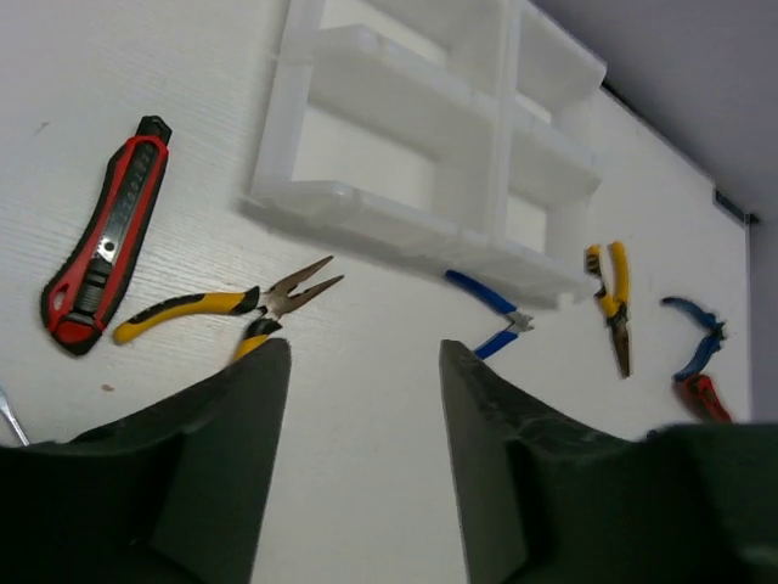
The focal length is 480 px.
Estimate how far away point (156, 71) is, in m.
0.34
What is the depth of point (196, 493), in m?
0.08
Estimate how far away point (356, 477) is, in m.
0.37
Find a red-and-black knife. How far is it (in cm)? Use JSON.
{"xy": [103, 234], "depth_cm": 28.9}
